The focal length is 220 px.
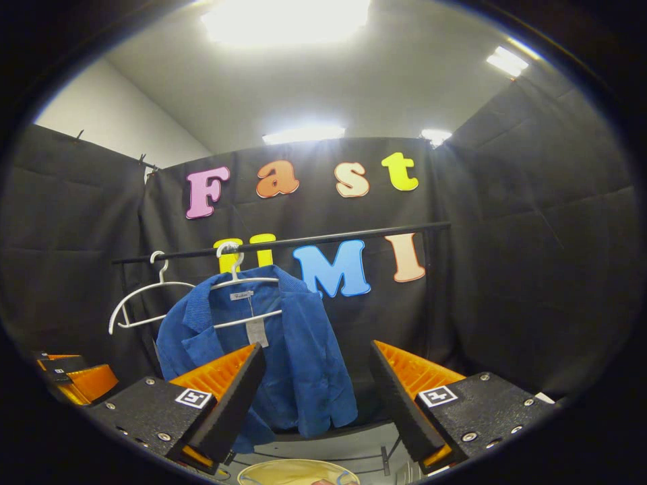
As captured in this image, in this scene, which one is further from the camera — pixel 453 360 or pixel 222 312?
pixel 453 360

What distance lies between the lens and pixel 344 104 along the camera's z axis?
2.194m

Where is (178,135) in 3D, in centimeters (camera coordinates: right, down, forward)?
(-182.6, -157.4, 194.5)

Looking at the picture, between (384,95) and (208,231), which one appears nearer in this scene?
(208,231)

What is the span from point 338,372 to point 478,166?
106.6 centimetres

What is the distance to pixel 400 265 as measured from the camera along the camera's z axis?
100.7cm

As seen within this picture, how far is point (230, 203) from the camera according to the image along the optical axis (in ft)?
3.476

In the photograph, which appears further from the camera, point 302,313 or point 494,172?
point 494,172

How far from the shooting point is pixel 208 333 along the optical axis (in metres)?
0.303

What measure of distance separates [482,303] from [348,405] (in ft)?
2.325

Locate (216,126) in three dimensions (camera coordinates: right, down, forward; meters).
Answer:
(-1.430, -1.785, 2.249)

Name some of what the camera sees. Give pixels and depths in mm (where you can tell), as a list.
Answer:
- laundry hamper [289,471]
- white hanger [235,277]
- blue jacket [282,357]: 437 mm

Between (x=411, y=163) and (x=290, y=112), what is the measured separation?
2041mm

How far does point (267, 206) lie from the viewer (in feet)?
3.476

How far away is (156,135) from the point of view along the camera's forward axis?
1.578 m

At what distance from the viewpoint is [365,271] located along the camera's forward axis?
40.18 inches

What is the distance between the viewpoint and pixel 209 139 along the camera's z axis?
2.509 meters

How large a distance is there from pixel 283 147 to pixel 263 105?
5.463 feet
